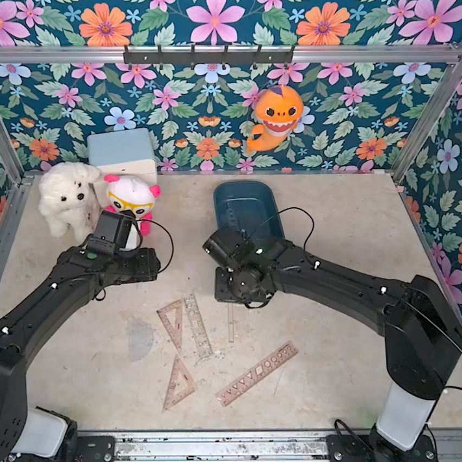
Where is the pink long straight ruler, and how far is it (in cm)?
(273, 361), 87.2 cm
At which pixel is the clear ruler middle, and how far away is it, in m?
(201, 340), 0.901 m
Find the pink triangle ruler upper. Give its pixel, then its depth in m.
(179, 304), 0.953 m
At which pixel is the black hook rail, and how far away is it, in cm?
(253, 55), 93.4 cm
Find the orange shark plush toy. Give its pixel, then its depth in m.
(278, 110), 0.984 m
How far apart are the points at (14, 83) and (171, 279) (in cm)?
64.8
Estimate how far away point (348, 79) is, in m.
1.03
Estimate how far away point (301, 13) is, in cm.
89.6
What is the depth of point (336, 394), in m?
0.84
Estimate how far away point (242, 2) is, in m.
0.87
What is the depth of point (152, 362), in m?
0.87
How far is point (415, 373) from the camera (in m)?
0.48
